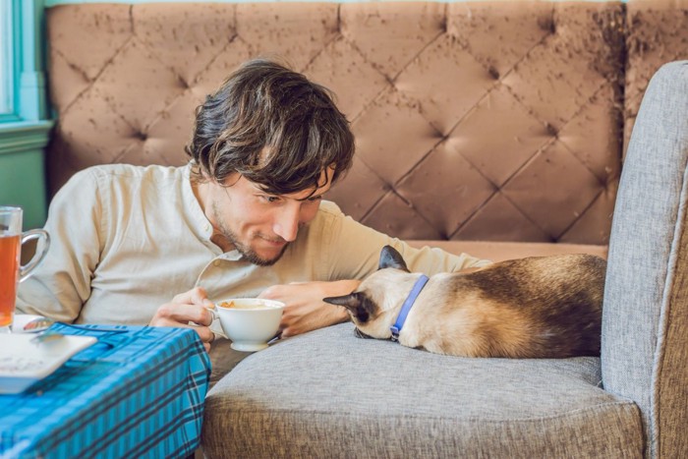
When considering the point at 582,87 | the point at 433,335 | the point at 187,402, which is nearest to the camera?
the point at 187,402

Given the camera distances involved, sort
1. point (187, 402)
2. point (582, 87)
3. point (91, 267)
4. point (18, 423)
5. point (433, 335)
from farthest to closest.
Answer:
point (582, 87) → point (91, 267) → point (433, 335) → point (187, 402) → point (18, 423)

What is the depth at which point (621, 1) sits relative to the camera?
2.26 m

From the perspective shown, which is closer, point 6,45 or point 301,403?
point 301,403

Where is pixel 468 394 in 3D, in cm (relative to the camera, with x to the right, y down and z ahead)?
(20, 26, 126)

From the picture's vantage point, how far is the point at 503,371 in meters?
1.37

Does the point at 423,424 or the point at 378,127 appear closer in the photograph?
the point at 423,424

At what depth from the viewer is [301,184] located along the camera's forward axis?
5.49 ft

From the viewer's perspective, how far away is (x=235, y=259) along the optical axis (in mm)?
1844

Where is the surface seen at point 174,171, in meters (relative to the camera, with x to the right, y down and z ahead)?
(-0.43, -0.15, 2.02)

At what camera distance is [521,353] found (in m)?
1.49

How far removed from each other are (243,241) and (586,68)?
3.63 ft

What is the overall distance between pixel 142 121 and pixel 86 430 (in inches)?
61.8

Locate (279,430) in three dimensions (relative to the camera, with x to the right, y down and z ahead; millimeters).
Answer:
(-101, 315, 1239)

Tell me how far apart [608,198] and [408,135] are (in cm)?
60

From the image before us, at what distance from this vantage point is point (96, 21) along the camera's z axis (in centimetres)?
234

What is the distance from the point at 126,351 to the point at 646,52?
1.71 meters

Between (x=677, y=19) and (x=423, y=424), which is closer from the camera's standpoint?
(x=423, y=424)

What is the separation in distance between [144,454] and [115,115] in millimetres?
1493

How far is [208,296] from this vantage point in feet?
6.07

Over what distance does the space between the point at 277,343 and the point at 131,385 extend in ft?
1.92

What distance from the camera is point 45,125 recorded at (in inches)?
91.9

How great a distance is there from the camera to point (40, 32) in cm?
238
